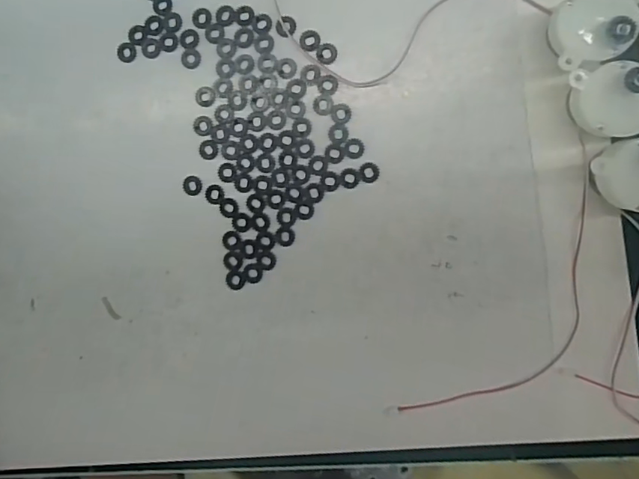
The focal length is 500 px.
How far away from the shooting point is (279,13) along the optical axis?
9.54 inches

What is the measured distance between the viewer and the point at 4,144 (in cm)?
26.5

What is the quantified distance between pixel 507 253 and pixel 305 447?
0.144 meters

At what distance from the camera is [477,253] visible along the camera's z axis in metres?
0.263

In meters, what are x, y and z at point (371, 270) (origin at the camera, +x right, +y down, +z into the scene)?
(0.026, 0.014, 0.266)

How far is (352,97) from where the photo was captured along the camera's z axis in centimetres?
25.1

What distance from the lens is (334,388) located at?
0.913ft

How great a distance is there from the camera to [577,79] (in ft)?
0.729

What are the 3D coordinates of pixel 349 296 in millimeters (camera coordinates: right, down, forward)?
(14, 27, 269)

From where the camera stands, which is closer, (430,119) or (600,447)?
(430,119)

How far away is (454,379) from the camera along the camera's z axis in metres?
0.272

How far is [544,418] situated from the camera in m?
0.275

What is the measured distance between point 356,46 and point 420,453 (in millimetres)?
209

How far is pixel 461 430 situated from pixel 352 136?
0.516 ft

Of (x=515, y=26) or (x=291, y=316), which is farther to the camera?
(x=291, y=316)

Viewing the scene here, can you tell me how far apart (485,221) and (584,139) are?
5.9 centimetres

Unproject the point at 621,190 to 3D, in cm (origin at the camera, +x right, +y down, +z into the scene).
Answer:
(12.9, -2.3, 23.0)

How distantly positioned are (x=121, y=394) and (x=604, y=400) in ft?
0.809

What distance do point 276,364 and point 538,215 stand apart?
0.153 meters

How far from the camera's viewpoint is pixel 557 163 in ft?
0.826

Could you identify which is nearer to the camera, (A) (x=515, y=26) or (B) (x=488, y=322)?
(A) (x=515, y=26)
